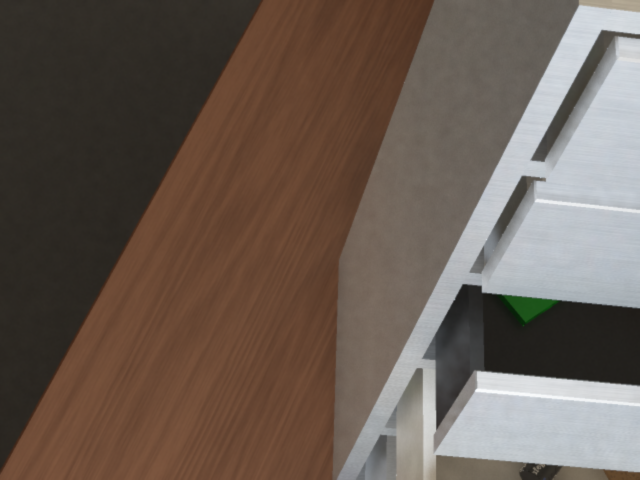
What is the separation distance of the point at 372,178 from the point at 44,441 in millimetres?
310

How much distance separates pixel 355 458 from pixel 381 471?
2.3 centimetres

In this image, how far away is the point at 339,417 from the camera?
110.8 centimetres

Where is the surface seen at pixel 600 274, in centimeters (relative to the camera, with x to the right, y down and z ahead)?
(14.5, 1.8, 76.2)

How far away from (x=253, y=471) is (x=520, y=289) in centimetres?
38.9

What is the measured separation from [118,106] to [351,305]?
1.12m

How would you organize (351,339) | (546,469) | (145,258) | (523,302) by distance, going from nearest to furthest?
(523,302)
(546,469)
(351,339)
(145,258)

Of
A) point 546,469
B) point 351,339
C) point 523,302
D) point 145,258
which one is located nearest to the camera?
point 523,302

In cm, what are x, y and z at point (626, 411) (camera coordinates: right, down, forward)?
(16.5, 9.2, 79.6)

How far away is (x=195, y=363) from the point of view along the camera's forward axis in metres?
1.14

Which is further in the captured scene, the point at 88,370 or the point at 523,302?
the point at 88,370

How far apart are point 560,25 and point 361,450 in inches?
19.39

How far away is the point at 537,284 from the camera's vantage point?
0.77 metres

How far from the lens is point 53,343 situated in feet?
6.46

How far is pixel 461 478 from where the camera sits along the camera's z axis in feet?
3.23

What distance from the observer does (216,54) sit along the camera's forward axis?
2.23 m

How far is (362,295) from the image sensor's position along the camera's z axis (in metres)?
1.06

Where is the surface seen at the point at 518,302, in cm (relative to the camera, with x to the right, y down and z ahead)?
(12.2, 3.9, 91.2)

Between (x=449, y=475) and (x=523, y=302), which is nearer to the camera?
(x=523, y=302)

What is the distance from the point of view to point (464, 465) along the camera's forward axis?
38.94 inches

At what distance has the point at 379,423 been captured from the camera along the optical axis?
0.99m

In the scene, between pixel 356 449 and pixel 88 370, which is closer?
pixel 356 449

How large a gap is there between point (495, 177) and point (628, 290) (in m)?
0.12
